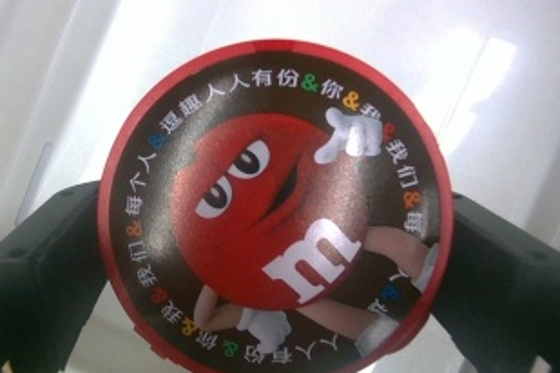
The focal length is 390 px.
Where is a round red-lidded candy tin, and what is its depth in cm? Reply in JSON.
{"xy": [274, 207], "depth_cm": 7.2}
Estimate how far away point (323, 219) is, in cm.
7.1
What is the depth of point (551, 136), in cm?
13.9
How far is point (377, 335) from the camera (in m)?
0.071
